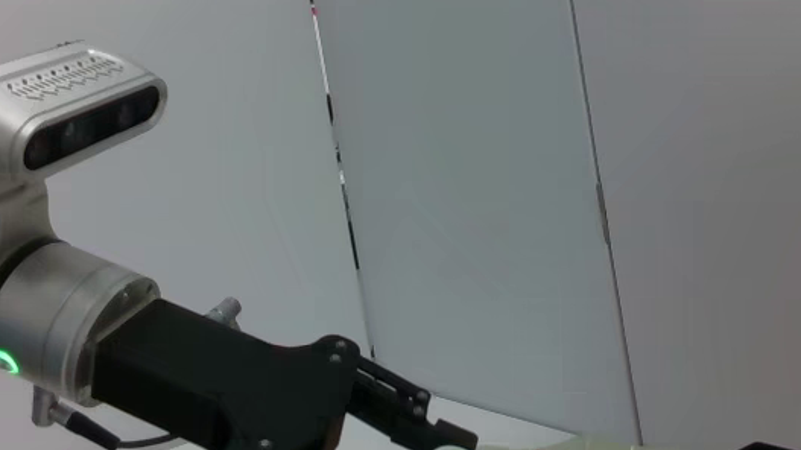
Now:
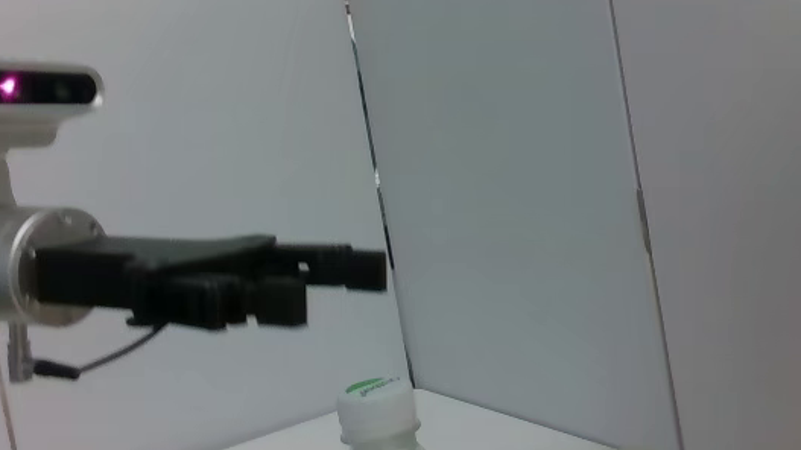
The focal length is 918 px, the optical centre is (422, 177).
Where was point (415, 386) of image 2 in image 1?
hidden
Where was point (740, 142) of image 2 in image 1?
[695, 136]
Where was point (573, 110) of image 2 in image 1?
[536, 107]
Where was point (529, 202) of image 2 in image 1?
[492, 197]
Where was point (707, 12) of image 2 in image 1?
[664, 13]
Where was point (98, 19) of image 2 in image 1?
[64, 14]
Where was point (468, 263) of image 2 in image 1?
[432, 258]
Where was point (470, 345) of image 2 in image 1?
[433, 338]
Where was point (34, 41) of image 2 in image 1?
out of view
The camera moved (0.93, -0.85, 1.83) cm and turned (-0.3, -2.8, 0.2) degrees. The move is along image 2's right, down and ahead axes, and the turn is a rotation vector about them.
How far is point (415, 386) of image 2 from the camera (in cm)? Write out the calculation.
In image 1: hidden, so can't triangulate
Depth by eye ≈ 102.1 cm
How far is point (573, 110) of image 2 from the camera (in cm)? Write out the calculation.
In image 1: (536, 107)
Lens distortion: small
Without the rotation = (536, 107) rotated by (0.3, 2.8, -0.2) degrees = (582, 101)
Disparity in x = 582 − 573 = 9 px, too small to triangulate
Depth by eye ≈ 71.1 cm
